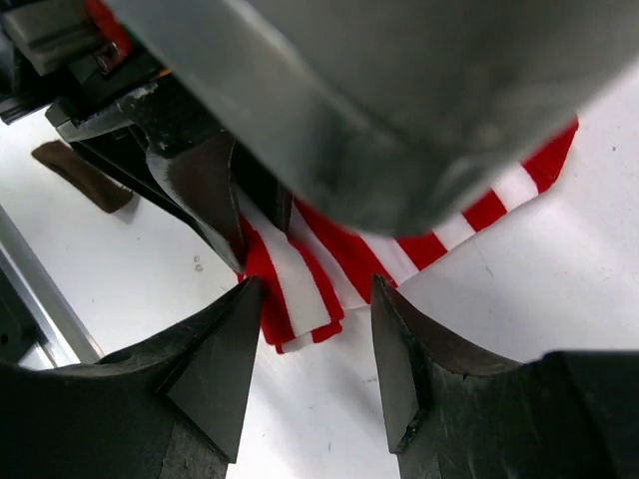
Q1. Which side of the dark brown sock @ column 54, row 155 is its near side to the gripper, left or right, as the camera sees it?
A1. right

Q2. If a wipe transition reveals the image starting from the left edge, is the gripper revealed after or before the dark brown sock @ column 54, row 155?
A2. after

